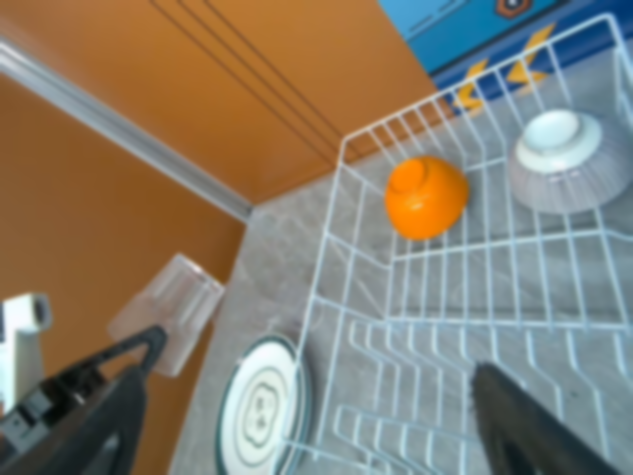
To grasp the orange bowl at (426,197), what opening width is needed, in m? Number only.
0.105
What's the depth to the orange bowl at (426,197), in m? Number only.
0.416
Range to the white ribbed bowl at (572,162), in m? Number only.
0.311
